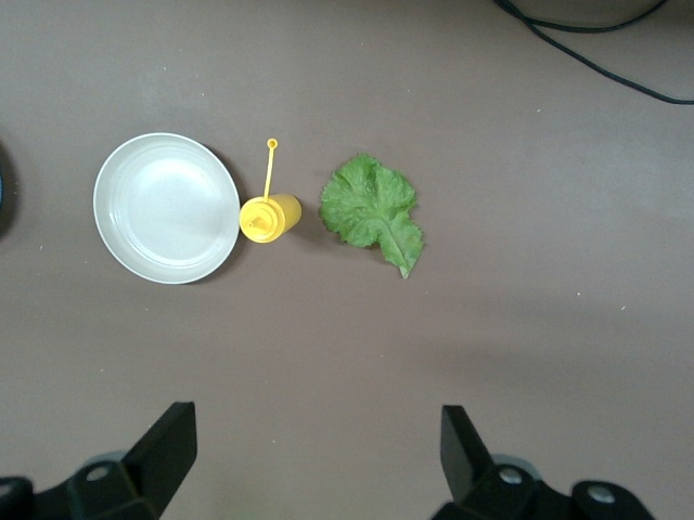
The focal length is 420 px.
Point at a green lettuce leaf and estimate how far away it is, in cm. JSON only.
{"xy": [367, 199], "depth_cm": 54.8}
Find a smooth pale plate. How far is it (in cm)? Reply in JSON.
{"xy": [167, 208], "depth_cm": 56.8}
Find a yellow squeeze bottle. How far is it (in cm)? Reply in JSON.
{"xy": [268, 216], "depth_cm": 41.6}
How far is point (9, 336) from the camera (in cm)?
62.0
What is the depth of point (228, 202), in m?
0.56
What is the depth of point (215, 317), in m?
0.60
